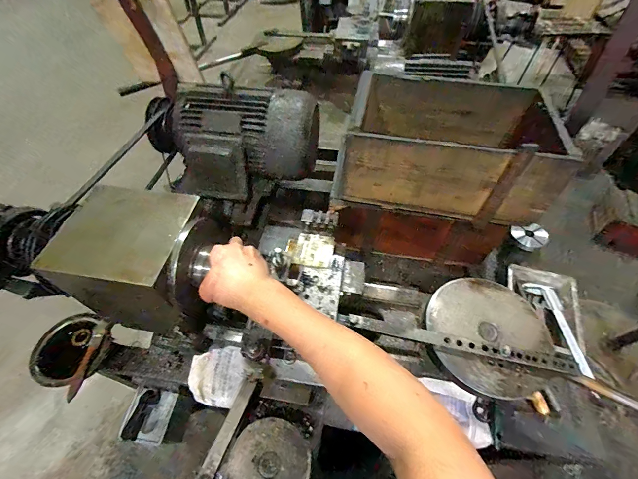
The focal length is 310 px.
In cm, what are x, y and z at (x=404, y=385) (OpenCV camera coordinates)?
(7.0, 12.0, 25.6)

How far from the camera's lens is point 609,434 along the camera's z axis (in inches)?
45.67

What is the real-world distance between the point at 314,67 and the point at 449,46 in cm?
50.4

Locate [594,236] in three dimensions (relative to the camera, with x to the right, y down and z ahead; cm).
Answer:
(150.8, -1.8, 173.6)

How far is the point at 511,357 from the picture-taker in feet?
1.504

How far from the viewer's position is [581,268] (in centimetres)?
186.0

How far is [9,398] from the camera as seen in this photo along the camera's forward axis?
1.163 meters

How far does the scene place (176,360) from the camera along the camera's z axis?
0.617 metres

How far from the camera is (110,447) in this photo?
43.63 inches

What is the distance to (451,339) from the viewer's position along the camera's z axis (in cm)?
47.5

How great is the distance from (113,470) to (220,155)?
123.4cm

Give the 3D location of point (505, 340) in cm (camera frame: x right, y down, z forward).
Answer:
(29.0, 15.8, 48.8)

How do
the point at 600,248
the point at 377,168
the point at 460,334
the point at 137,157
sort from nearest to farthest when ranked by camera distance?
the point at 460,334, the point at 377,168, the point at 137,157, the point at 600,248

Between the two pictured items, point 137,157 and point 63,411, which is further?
point 63,411

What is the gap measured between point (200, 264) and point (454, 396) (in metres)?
0.480

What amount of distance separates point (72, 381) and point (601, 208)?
2.335 m

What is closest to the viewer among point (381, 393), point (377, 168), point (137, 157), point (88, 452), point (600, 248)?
point (381, 393)

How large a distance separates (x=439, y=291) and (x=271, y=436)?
34.6 centimetres

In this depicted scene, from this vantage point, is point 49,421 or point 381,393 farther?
point 49,421

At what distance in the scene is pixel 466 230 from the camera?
0.705 meters

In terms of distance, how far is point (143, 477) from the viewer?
1.077 meters

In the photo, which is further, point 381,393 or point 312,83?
point 312,83

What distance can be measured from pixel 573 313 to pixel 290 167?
657 millimetres
